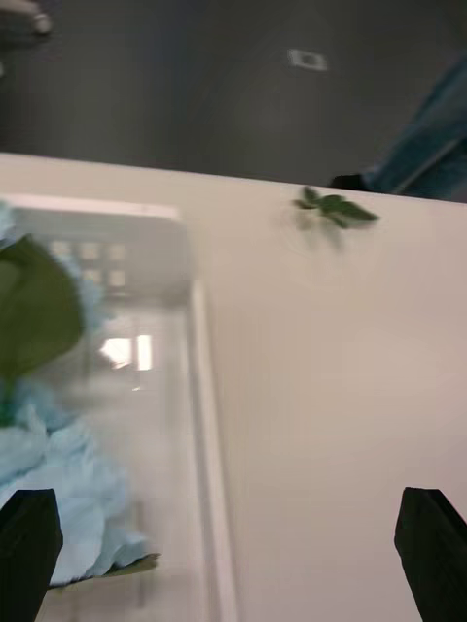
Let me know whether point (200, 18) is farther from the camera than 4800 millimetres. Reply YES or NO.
NO

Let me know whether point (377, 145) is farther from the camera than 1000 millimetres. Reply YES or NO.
YES

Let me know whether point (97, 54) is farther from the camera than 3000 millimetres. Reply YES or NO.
NO

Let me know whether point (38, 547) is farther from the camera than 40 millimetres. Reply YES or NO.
YES

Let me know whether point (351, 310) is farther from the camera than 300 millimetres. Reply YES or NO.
YES

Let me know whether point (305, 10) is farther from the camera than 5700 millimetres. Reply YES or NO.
NO

